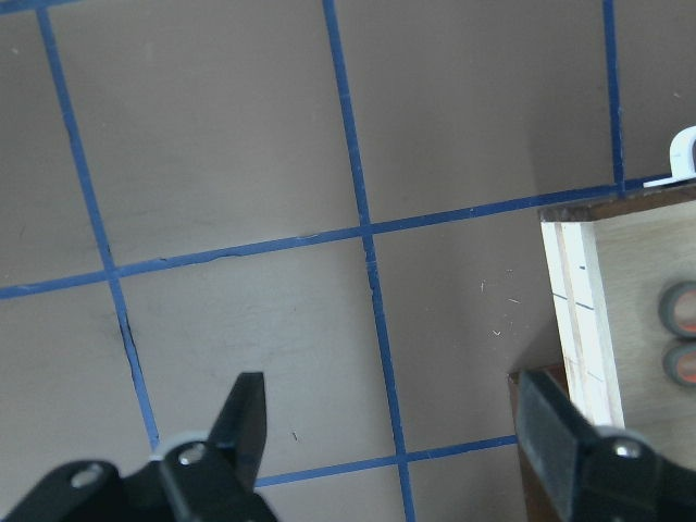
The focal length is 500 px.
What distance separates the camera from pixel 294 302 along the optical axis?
1.551ft

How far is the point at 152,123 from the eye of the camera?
0.45m

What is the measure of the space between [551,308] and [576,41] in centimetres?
24.7

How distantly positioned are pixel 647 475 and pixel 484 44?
0.43 meters

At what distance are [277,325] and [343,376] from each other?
0.263 ft

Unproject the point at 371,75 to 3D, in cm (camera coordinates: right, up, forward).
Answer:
(1.7, 16.6, 45.2)

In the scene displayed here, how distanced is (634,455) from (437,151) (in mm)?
390

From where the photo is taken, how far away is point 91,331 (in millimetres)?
468

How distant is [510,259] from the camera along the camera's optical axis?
18.79 inches

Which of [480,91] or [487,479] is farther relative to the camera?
[487,479]

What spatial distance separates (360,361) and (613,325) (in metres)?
0.22

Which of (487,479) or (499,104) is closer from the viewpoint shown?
(499,104)

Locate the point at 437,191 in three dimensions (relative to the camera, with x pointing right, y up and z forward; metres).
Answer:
(0.079, 0.063, 0.467)

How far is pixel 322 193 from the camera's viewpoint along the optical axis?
460 mm

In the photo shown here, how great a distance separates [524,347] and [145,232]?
374 mm

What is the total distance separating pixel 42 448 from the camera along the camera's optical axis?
0.48 metres

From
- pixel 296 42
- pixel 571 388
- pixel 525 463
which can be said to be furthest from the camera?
pixel 525 463

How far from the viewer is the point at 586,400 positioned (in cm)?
36.5

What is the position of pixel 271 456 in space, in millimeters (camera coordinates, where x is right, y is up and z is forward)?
(-80, -192, 492)

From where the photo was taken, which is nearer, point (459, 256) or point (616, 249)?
point (616, 249)

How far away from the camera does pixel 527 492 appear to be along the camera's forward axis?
1.634 feet

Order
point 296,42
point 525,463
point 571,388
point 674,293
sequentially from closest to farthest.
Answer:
point 674,293, point 571,388, point 296,42, point 525,463

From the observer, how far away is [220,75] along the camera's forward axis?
0.45 meters
